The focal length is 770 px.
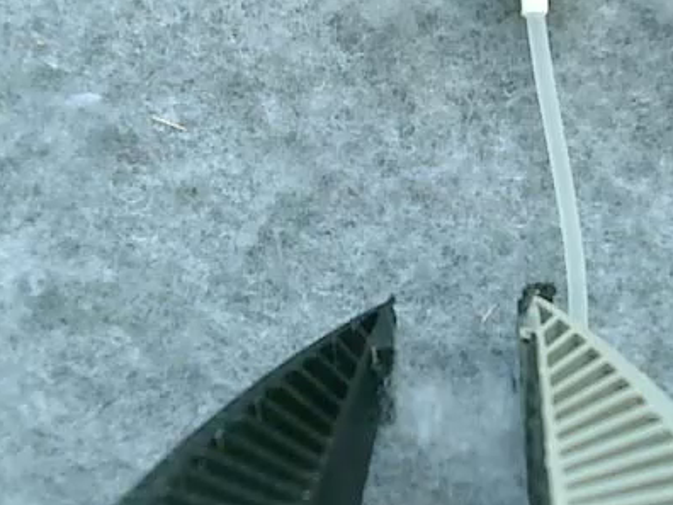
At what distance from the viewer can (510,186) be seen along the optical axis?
0.128 m

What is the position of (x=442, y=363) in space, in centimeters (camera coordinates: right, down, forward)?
(1.8, 1.9, 13.0)

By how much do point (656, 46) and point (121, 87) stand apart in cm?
9.5

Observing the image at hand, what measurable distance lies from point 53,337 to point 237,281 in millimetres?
36

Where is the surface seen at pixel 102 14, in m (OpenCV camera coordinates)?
(-0.043, -0.044, 0.146)

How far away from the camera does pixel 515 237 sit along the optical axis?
12.8 cm

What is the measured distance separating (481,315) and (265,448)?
0.048 metres

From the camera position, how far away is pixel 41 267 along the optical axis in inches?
5.83

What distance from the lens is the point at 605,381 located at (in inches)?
4.04

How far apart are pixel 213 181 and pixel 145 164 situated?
1.3 centimetres

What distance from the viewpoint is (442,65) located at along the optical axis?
0.131 metres

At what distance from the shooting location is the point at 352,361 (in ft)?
0.378

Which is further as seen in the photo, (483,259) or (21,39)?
(21,39)

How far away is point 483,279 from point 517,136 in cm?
2.5

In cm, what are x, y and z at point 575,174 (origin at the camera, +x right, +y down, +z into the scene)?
(4.0, -1.3, 12.6)

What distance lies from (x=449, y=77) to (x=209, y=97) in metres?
0.043

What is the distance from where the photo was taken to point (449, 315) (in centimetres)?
13.0

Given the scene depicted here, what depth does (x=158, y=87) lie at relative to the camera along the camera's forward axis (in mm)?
143

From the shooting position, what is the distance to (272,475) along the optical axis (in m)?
0.094
